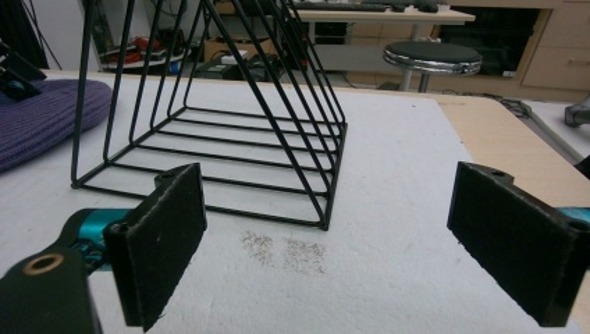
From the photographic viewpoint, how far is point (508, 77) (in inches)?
85.85

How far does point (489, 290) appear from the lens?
157mm

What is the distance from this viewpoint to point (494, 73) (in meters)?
2.222

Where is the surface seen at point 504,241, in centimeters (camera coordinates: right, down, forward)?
(5.6, 2.0, 8.0)

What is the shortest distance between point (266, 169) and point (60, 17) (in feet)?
7.340

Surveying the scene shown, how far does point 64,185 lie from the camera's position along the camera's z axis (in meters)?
0.227

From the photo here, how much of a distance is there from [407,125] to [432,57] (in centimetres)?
73.0

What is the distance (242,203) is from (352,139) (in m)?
0.136

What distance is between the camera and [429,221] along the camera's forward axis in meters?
0.200

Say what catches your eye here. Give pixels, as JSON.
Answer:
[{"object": "black wire rack", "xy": [224, 132]}, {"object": "beanie", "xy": [43, 117]}]

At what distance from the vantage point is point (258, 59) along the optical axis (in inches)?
71.29

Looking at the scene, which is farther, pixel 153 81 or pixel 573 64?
pixel 573 64

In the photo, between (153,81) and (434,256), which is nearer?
(434,256)

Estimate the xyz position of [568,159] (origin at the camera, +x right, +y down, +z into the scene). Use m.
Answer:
(1.372, -0.040, 1.501)

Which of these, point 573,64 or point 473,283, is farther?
point 573,64

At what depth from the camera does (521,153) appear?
1.040 feet

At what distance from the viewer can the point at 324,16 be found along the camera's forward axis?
126.8 centimetres

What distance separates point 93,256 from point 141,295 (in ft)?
0.049
